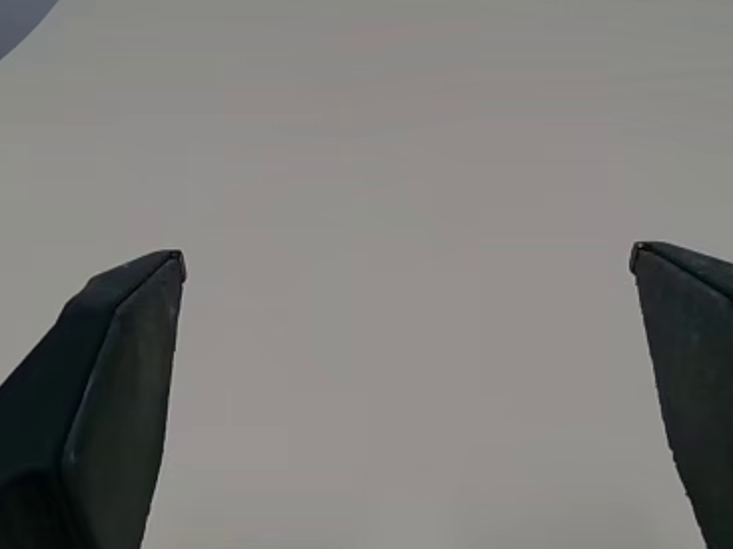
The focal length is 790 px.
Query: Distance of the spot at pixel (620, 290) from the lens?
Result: About 0.281 m.
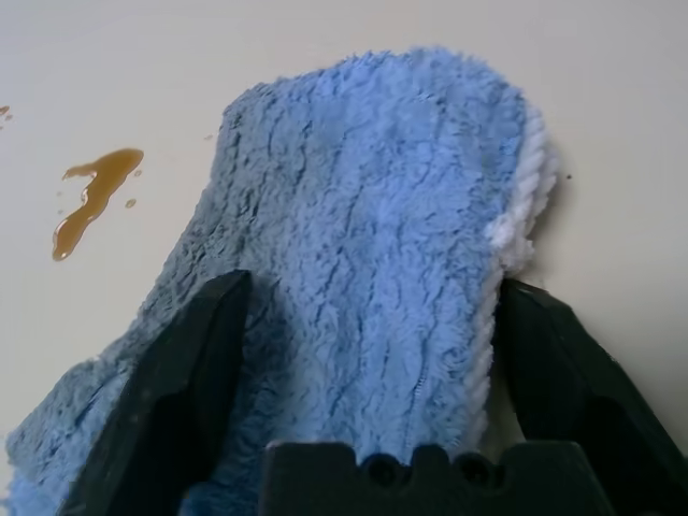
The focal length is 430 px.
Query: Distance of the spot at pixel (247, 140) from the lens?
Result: About 0.146 m.
